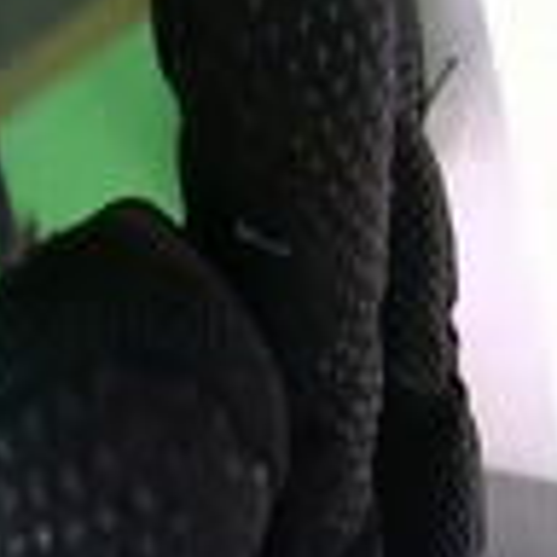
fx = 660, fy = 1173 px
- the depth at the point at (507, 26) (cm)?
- About 289.2 cm.
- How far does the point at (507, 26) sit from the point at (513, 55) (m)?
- About 0.074 m.
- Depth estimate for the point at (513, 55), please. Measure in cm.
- About 291.2 cm.
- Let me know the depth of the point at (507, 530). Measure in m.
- About 3.405 m.
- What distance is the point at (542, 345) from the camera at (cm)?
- About 315.7 cm.
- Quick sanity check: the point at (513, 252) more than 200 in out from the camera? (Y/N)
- N.
